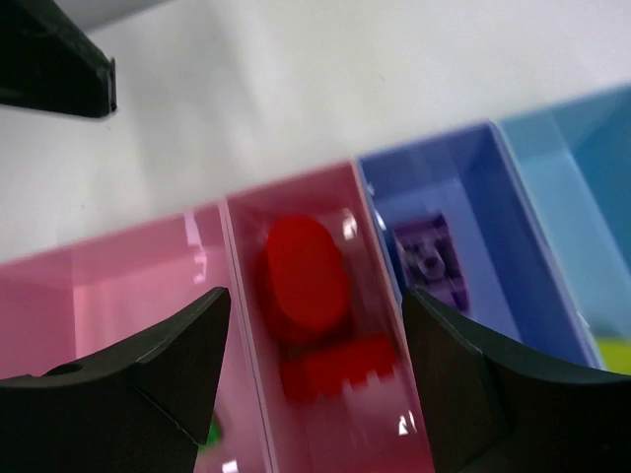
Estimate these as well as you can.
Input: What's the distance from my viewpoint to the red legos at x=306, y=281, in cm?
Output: 20.0 centimeters
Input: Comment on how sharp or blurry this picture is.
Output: The picture is quite blurry, with soft edges on the bins and the things inside them.
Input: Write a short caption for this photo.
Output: A dark two-fingered gripper hovers over a row of colorful bins on a pale surface.
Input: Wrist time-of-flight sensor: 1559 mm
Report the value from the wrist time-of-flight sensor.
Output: 1559 mm
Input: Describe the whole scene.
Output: A gripper with two dark fingers is held above a row of open bins in pink, red, blue and light blue on a pale surface. Red objects sit in the red bin and a dark purplish piece lies in the blue one. Part of another dark object shows in the upper left corner.
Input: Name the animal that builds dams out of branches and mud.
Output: The beaver
